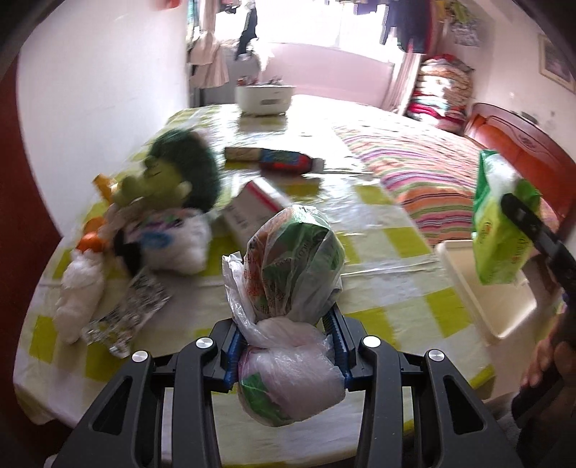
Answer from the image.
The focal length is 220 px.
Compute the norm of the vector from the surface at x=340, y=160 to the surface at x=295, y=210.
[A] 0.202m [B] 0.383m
[B]
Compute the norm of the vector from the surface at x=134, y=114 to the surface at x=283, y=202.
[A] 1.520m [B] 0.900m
[B]
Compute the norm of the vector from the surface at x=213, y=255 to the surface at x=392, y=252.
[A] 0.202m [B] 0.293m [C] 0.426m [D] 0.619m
[A]
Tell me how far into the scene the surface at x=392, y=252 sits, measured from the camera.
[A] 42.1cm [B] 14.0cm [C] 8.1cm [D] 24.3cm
[D]
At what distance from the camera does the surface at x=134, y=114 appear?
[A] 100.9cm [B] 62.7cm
[B]
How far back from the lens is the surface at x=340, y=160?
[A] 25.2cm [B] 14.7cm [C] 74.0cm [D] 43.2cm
[D]
